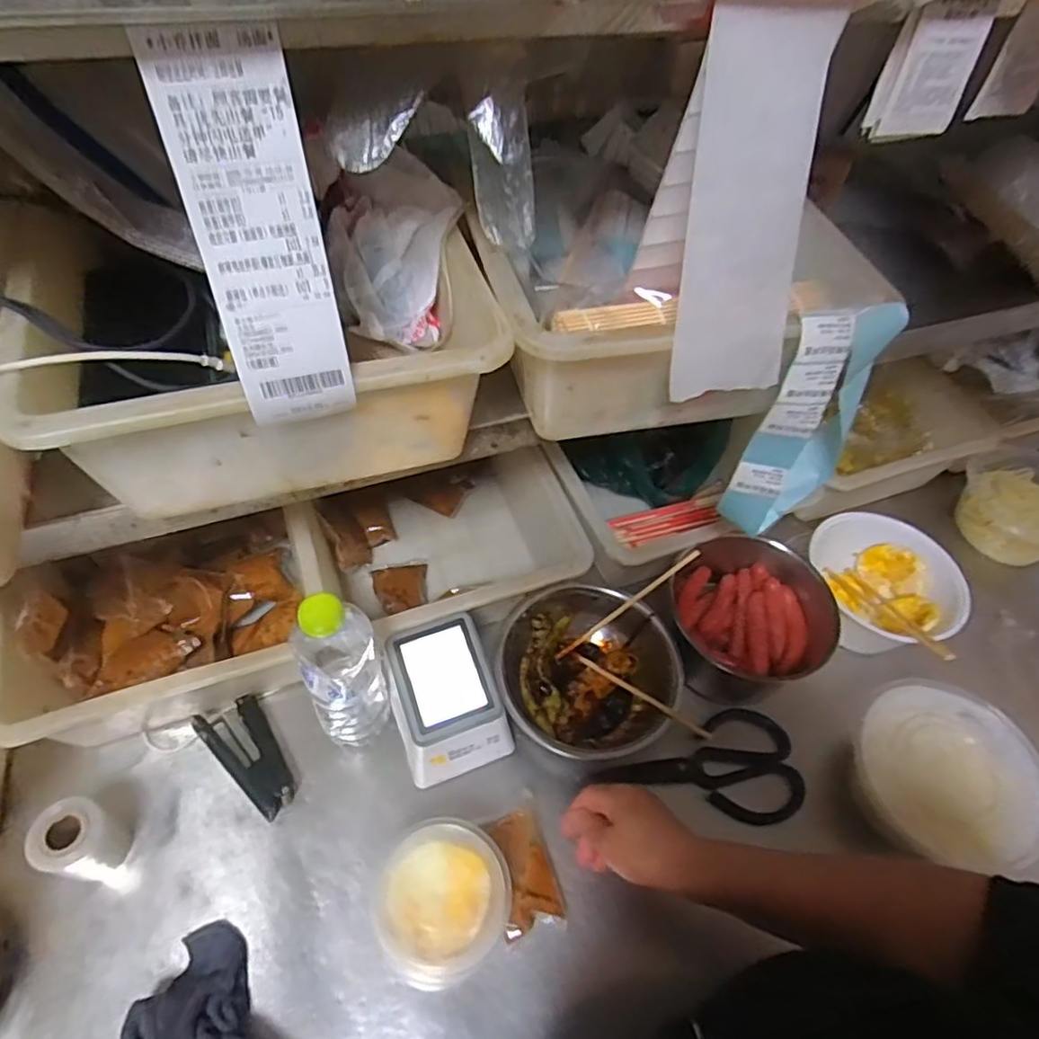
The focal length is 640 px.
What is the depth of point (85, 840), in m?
0.504
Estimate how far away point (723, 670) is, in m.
0.657
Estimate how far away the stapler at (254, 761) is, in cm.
58.9
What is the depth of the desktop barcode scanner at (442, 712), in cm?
60.4
